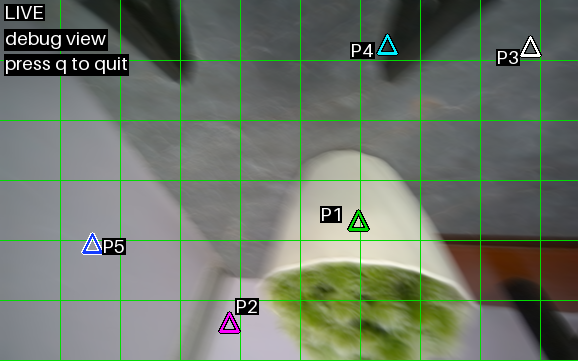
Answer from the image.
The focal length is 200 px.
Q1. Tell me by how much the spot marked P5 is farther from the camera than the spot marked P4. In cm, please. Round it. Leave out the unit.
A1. 16

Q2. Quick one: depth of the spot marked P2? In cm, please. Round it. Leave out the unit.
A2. 44

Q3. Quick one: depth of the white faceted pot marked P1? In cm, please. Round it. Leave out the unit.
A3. 12

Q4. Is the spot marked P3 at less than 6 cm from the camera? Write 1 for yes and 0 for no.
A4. 0

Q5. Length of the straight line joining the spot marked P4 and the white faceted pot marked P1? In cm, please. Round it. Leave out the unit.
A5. 8

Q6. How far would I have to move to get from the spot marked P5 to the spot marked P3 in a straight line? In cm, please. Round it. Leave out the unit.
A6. 45

